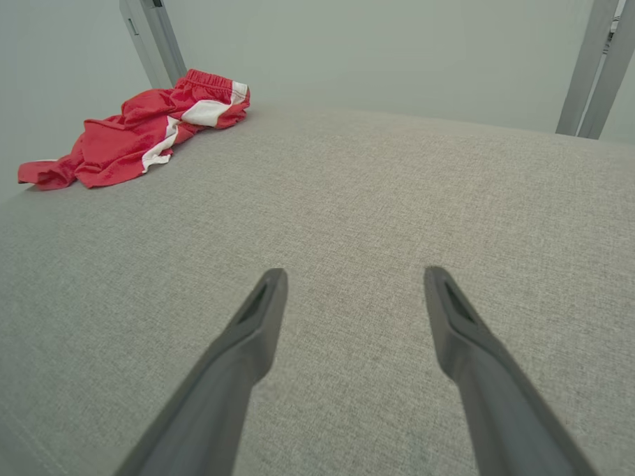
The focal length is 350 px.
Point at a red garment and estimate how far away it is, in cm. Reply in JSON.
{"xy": [123, 144], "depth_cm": 39.2}
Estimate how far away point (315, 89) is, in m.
0.822
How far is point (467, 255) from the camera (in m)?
0.231
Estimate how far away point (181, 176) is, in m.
0.360
